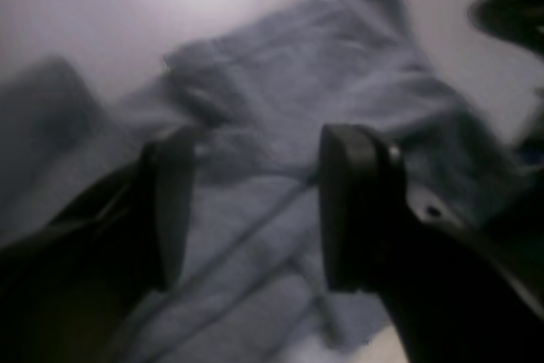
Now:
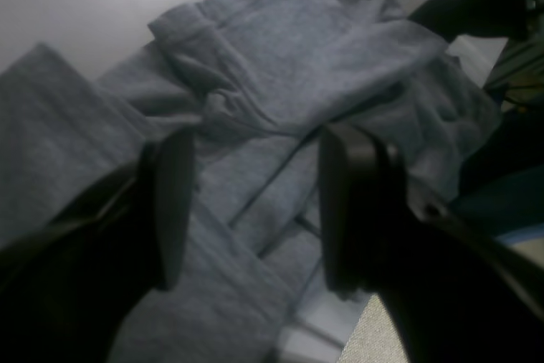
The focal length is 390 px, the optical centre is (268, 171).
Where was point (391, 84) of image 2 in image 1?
[405, 135]
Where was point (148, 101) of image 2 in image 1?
[153, 131]
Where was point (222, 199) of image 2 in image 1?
[216, 233]
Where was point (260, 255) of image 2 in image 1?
[249, 292]
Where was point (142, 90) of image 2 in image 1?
[148, 119]
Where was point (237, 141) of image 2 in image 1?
[237, 178]
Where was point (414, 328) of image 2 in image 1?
on the gripper
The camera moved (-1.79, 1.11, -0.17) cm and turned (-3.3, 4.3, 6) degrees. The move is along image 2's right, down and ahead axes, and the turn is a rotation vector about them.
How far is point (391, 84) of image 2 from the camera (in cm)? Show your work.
Same point in image 1: (405, 135)
Lens distortion: small
Corrected for the turn = (405, 135) rotated by (3.3, -4.3, -6) degrees = (368, 101)
Parallax in x = 368 − 391 = -23 px
Pixels from centre = 368 − 268 = 100 px
Depth = (focal length × move right − pixels from centre × move ahead) / parallax = (390 × (-1.79) − 100 × (-0.17)) / (-23) = (-698.1 − (-17)) / (-23) = -681.1 / (-23) = 29.6 cm
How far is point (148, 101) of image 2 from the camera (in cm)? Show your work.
Same point in image 1: (153, 131)
Lens distortion: small
Corrected for the turn = (153, 131) rotated by (3.3, -4.3, -6) degrees = (115, 121)
Parallax in x = 115 − 148 = -33 px
Pixels from centre = 115 − 268 = -153 px
Depth = (focal length × move right − pixels from centre × move ahead) / parallax = (390 × (-1.79) − (-153) × (-0.17)) / (-33) = (-698.1 − 26.01) / (-33) = -724.11 / (-33) = 21.9 cm
